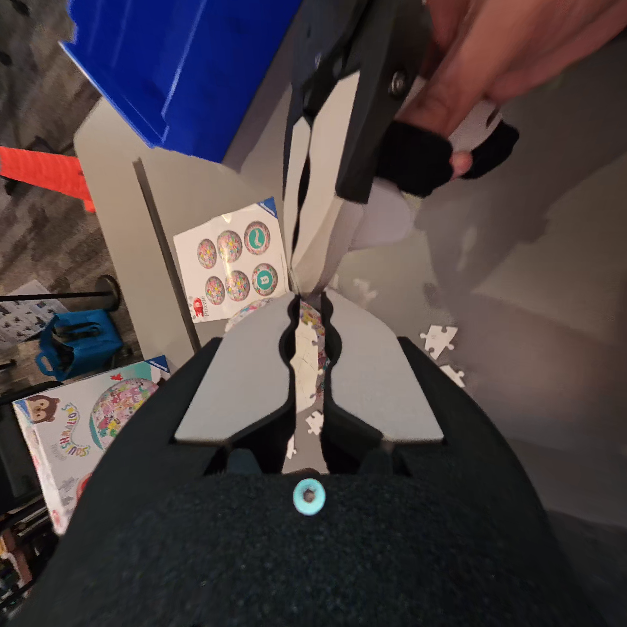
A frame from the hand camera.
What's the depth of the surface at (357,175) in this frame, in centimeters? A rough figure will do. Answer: ~10cm
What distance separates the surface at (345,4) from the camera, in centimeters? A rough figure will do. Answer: ~9cm
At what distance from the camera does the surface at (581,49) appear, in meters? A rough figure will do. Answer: ~0.11m
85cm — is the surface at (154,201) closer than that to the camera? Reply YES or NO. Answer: YES
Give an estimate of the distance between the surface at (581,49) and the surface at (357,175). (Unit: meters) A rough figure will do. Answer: ~0.11m
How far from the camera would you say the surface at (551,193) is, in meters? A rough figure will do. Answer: ~0.22m
